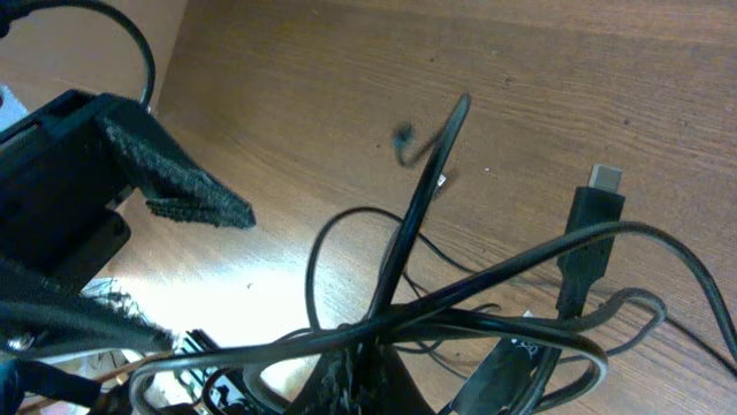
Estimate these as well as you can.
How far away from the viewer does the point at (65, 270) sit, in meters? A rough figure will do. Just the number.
0.17
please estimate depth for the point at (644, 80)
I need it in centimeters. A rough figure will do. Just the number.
35
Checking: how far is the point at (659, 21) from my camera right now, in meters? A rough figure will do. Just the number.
0.35
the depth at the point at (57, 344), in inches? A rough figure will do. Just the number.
6
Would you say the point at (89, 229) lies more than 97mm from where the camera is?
Yes
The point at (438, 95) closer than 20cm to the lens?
No
